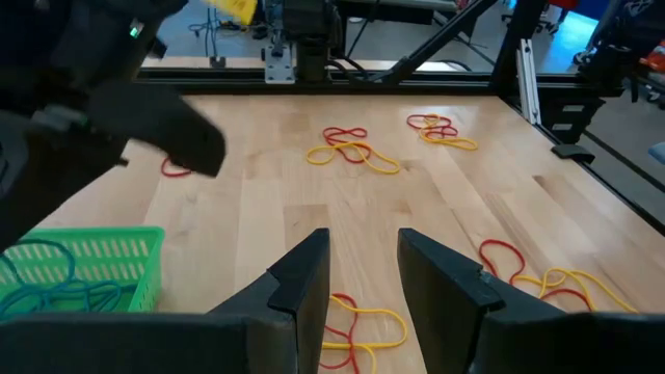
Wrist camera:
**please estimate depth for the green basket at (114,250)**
26.1 centimeters.

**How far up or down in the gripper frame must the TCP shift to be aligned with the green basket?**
Down 7.8 centimeters.

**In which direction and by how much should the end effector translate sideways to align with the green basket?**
Left 18.3 centimeters.

